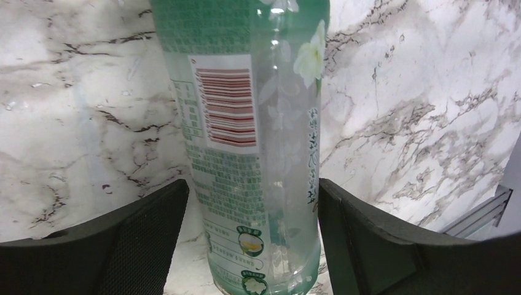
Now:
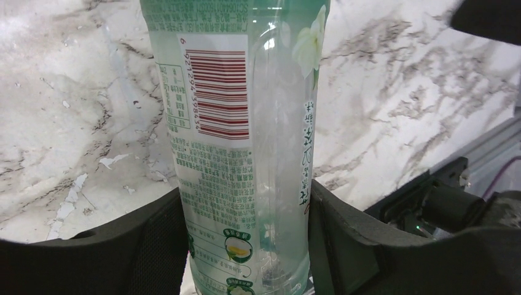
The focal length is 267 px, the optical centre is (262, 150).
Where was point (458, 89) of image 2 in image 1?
[458, 171]
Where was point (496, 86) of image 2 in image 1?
[488, 169]
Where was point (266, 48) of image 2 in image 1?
moved
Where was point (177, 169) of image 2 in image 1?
moved
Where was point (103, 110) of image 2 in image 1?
[54, 197]
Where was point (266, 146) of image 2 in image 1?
moved
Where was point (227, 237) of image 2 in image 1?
moved
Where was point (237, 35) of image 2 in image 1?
moved
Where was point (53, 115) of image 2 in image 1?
out of view
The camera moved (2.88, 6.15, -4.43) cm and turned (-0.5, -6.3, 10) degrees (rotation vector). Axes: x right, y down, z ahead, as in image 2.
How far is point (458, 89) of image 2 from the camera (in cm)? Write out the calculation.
Same point in image 1: (458, 171)
Lens distortion: small
Corrected for the turn = (458, 171) rotated by (0.5, 6.3, -10) degrees = (508, 130)
Shift in x = 508 - 458 = 50 px
Pixels from centre = 508 - 262 = 246 px
Depth = (focal length · move right - pixels from centre · move ahead) / shift = (267 · 2.88 - 246 · (-4.43)) / 50 = (768.96 - (-1089.78)) / 50 = 1858.74 / 50 = 37.2 cm
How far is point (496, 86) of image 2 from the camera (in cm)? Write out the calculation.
Same point in image 1: (488, 169)
Lens distortion: small
Corrected for the turn = (488, 169) rotated by (0.5, 6.3, -10) degrees = (543, 122)
Shift in x = 543 - 496 = 47 px
Pixels from centre = 543 - 262 = 281 px
Depth = (focal length · move right - pixels from centre · move ahead) / shift = (267 · 2.88 - 281 · (-4.43)) / 47 = (768.96 - (-1244.83)) / 47 = 2013.79 / 47 = 42.8 cm
